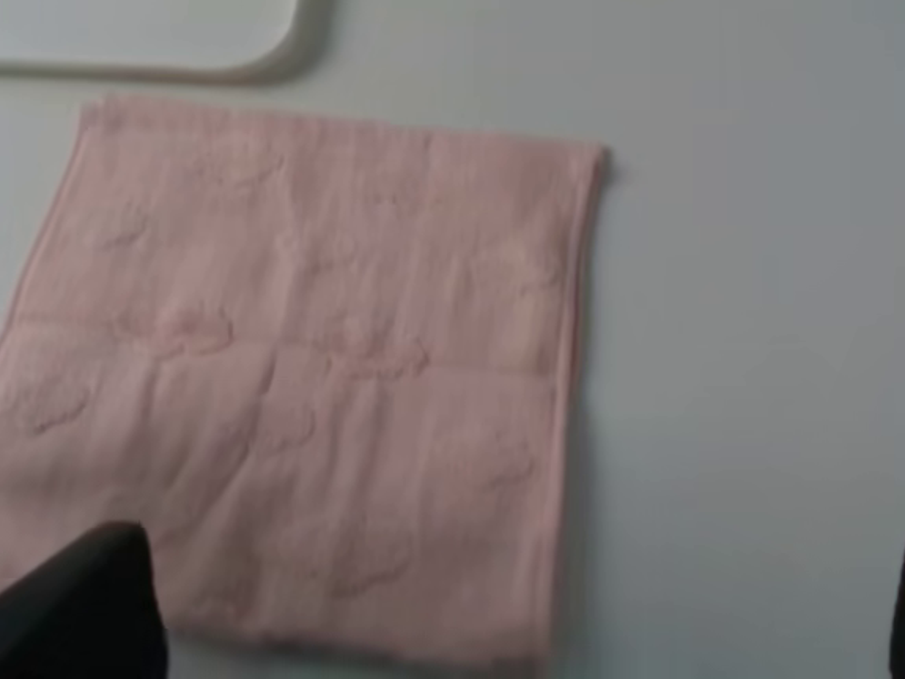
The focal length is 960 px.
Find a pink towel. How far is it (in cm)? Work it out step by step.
Location: (287, 348)
Edges: (254, 641), (310, 118)
Apparent span = √((310 - 254)² + (641 - 118)²) = 526 px
Actual span ≈ 22.9 cm
Depth = focal length · actual span / apparent span = 960 · 22.9 / 526 = 41.8 cm
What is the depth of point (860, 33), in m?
0.465
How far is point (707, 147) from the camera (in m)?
0.438
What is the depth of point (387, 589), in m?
0.352
